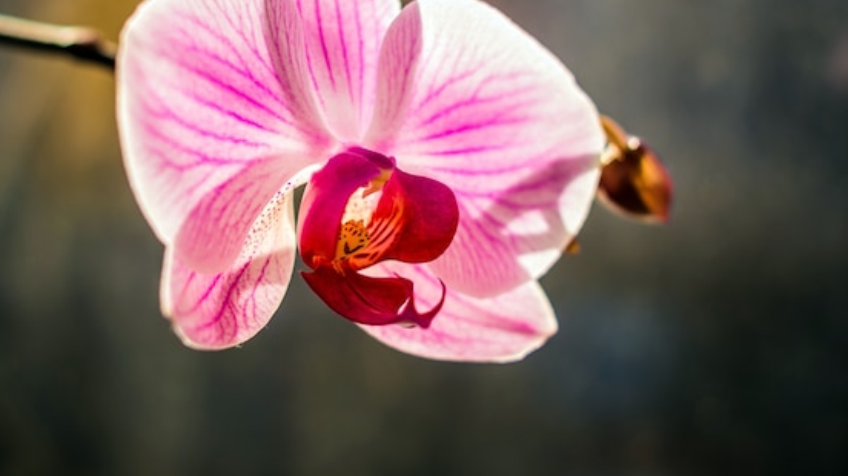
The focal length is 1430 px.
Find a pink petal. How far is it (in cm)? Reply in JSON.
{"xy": [215, 106], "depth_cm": 22.9}
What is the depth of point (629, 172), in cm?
25.0
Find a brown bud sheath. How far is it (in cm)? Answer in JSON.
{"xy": [633, 177], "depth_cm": 25.0}
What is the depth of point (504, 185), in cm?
23.7
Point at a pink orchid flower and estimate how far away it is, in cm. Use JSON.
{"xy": [361, 138], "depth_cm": 24.8}
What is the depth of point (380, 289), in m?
0.227
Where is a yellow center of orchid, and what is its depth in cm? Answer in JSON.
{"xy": [366, 228], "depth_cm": 23.9}
